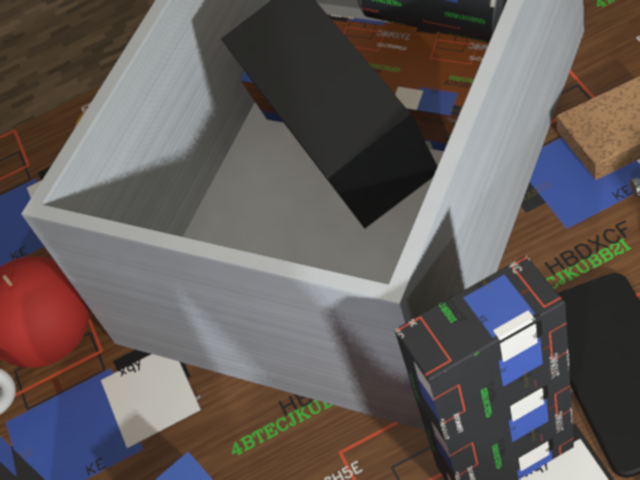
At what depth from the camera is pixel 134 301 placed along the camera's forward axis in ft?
2.51

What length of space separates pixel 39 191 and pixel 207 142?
0.667 ft

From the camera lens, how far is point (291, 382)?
77.7 centimetres

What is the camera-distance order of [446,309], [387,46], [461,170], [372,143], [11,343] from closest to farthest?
[446,309], [461,170], [372,143], [11,343], [387,46]

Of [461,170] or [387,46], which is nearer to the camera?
[461,170]

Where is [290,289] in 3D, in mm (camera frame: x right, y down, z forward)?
(-17, 29, 655)

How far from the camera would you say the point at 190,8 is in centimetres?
83.3

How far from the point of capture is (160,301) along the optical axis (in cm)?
74.6

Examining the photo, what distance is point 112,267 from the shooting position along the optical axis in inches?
28.73

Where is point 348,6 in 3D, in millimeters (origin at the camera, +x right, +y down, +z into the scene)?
(26, -210, 1002)

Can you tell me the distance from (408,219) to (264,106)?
0.16 meters

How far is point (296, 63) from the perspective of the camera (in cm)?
76.6

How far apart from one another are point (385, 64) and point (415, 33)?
0.03 metres

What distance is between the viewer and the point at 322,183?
2.930 ft

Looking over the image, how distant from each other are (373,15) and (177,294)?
267 mm

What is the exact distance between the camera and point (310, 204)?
88.3 centimetres

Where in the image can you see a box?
(493, 376)

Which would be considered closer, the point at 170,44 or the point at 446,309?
the point at 446,309
